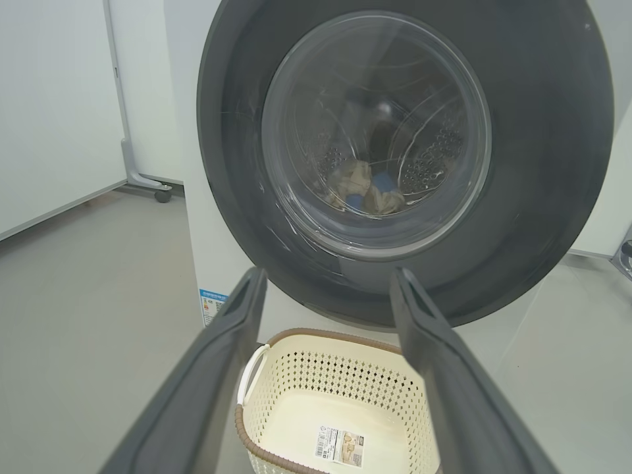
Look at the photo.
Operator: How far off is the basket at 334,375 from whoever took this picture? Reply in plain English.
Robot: It's about 59.7 centimeters away.
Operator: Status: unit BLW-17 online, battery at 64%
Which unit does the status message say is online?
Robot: BLW-17
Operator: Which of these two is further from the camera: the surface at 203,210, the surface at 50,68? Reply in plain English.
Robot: The surface at 50,68, it's more distant.
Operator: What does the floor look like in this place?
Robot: plain, smooth and grey
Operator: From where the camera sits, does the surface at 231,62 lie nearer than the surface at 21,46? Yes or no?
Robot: Yes.
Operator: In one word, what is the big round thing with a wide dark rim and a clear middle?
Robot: door
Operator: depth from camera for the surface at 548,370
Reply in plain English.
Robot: 69.5 centimeters.
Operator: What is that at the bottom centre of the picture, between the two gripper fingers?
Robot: a cream-coloured basket
